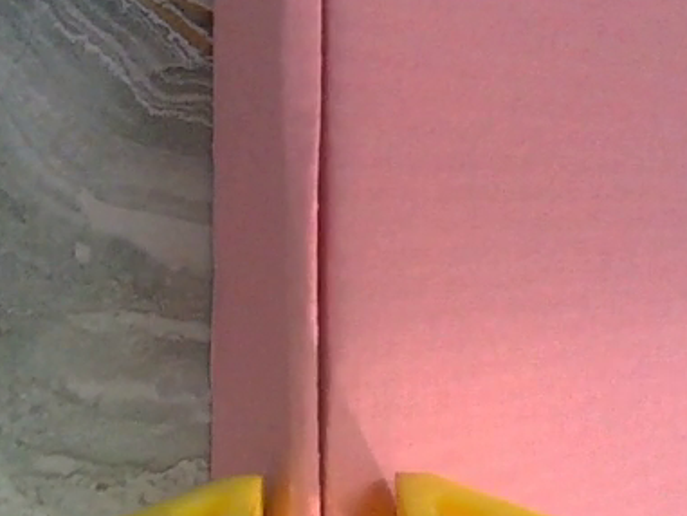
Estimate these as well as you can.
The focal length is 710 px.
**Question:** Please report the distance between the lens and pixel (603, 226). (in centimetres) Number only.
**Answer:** 12.4

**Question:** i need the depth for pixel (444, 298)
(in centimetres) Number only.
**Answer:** 10.3

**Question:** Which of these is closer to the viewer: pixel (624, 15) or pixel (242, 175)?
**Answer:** pixel (242, 175)

